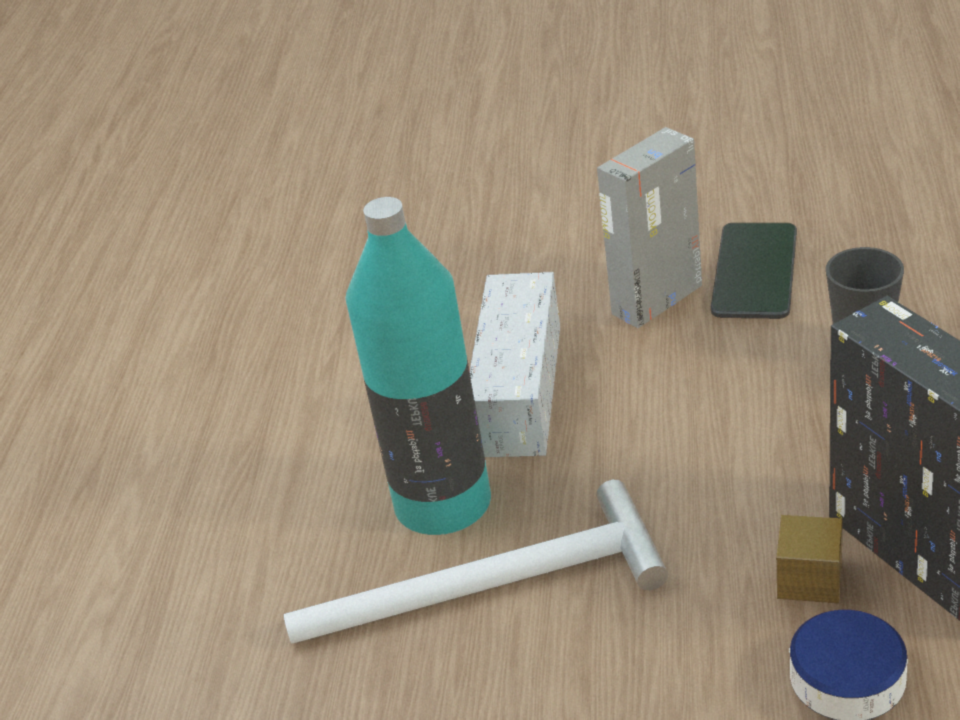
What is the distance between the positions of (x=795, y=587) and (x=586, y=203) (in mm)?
633

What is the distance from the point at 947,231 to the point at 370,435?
0.636 m

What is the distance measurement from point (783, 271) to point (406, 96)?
0.632 m

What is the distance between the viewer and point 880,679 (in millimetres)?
1118

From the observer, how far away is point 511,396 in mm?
1373

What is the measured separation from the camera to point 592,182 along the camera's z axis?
1.763 m

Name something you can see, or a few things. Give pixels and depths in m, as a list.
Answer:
- bottle [417, 377]: 1.238 m
- box [516, 363]: 1.409 m

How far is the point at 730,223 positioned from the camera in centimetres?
164.7

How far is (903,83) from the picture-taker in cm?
184.4

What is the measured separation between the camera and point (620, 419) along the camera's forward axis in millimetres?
1434

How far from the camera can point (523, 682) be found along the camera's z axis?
1.204 metres

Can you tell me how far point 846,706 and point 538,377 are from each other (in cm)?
41.6

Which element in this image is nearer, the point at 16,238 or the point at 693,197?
the point at 693,197

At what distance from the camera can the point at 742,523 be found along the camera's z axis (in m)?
1.308

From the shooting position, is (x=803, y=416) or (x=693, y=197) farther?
(x=693, y=197)

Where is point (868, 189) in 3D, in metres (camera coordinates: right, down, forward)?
(0.422, -0.185, 1.678)

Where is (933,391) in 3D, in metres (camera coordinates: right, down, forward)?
(0.323, 0.022, 1.099)

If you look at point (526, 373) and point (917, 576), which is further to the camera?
point (526, 373)
